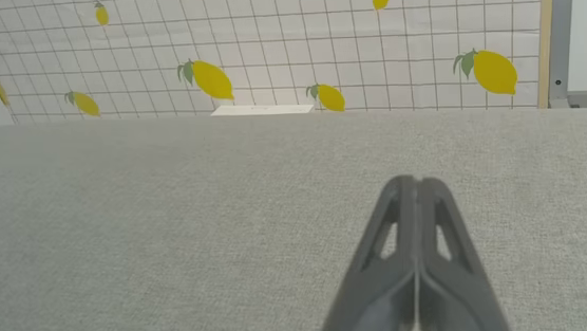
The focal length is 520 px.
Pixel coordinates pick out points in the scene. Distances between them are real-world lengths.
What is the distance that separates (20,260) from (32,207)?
7.5cm

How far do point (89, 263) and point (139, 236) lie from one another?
3.5 cm

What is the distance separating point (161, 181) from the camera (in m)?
0.457

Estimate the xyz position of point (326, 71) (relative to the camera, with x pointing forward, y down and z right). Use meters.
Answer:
(1.055, -0.189, 0.070)

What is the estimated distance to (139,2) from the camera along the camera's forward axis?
3.689 ft

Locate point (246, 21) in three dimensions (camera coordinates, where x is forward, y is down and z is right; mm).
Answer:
(1059, -284, -88)

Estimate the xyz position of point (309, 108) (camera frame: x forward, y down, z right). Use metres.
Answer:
(1.101, -0.118, 0.038)

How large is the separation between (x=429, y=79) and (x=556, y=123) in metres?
0.574

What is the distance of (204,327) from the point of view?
30.5 centimetres

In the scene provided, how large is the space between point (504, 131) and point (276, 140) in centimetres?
20.4

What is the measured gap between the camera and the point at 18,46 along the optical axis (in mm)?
1298

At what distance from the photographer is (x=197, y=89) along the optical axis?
119.1cm

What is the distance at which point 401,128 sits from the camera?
46.0 centimetres

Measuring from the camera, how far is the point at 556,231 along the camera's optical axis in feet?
0.977

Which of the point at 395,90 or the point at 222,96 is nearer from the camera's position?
the point at 395,90

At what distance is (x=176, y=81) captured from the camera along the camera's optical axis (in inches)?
47.30

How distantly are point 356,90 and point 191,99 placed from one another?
1.249ft

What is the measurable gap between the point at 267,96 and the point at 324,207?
2.580ft

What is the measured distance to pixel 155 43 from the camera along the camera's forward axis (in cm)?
116.4
